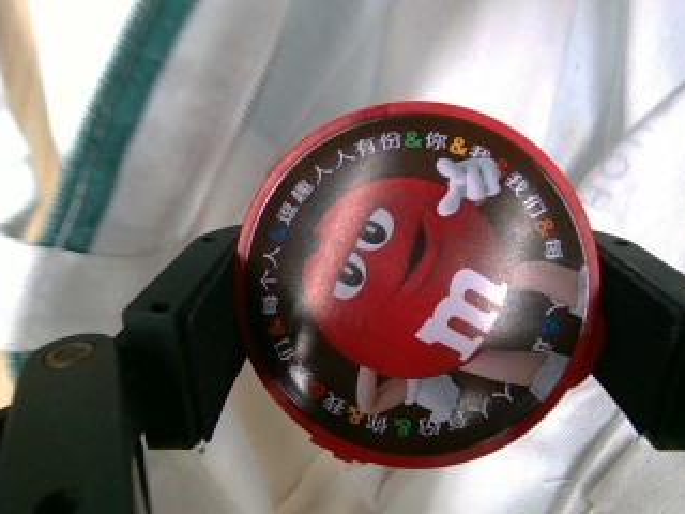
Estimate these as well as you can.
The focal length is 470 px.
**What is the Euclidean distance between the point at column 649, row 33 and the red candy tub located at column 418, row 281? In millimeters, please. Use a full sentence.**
The real-world distance between the point at column 649, row 33 and the red candy tub located at column 418, row 281 is approximately 141 millimeters.

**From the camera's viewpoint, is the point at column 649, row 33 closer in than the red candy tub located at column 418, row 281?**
No

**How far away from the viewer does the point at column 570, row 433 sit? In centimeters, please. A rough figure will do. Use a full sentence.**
The depth of the point at column 570, row 433 is 15 centimeters.

